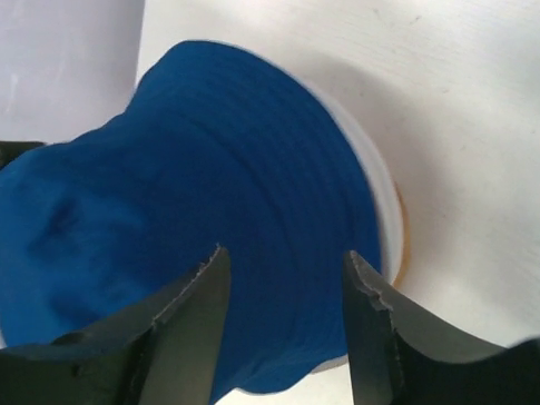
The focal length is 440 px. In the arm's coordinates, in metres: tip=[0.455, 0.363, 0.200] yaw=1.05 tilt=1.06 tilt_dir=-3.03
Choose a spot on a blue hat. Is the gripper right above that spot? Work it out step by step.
Blue hat: at (225, 155)
Going straight down, the gripper lands at: (500, 219)
Offset right in the picture: about -0.068 m
Offset up in the picture: about 0.037 m
Picture right, in the arm's axes = (cos(yaw), sin(yaw)) = (cos(1.05), sin(1.05)) = (0.498, 0.867)
Picture up, in the arm's axes = (-sin(yaw), cos(yaw)) = (-0.867, 0.498)
Move = offset right * picture right + offset up * picture up = -0.068 * (0.498, 0.867) + 0.037 * (-0.867, 0.498) = (-0.066, -0.041) m
Target = tip + move = (0.455, 0.363) + (-0.066, -0.041) = (0.389, 0.322) m
Length of the move = sqrt((-0.066)^2 + (-0.041)^2) = 0.078 m
Lined up (within 0.02 m)? 0.078 >= 0.02, so no
